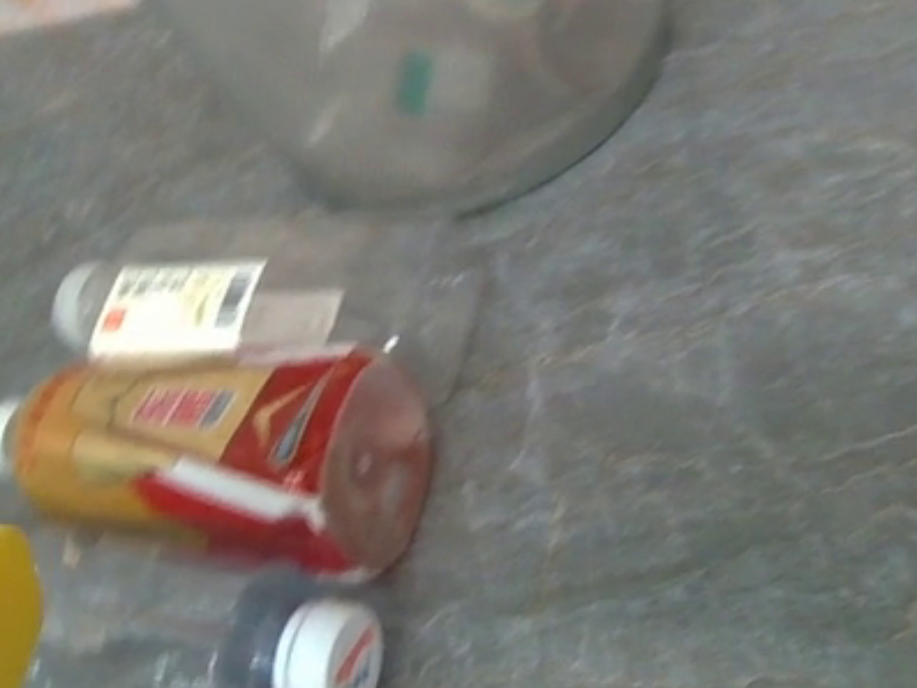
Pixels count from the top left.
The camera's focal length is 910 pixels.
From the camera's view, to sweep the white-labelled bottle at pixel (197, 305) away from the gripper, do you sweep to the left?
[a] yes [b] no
a
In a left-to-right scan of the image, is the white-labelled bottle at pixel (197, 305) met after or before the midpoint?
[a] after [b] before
b
